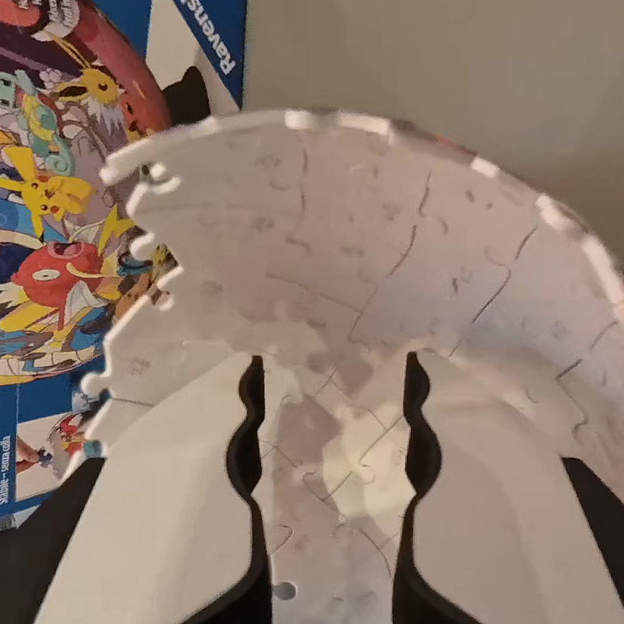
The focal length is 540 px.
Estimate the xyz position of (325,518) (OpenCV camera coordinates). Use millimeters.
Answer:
(4, 59, 144)

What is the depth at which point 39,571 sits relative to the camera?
0.07 m

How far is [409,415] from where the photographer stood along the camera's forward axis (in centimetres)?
11.9

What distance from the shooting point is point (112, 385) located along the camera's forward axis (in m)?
0.13

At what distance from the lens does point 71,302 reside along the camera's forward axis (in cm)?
18.8

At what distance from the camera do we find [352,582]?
0.14 metres

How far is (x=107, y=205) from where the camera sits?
0.19 m

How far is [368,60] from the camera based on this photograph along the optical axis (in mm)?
167

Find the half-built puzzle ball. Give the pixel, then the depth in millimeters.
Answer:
[387,244], 104 millimeters

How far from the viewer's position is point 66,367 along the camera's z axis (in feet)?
0.63
